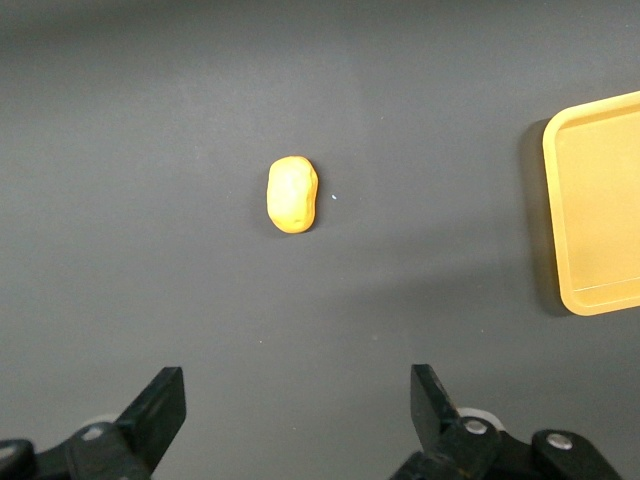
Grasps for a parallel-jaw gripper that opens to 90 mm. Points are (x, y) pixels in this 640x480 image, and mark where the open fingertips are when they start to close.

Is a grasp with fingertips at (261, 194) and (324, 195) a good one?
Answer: Yes

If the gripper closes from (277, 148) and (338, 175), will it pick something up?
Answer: No

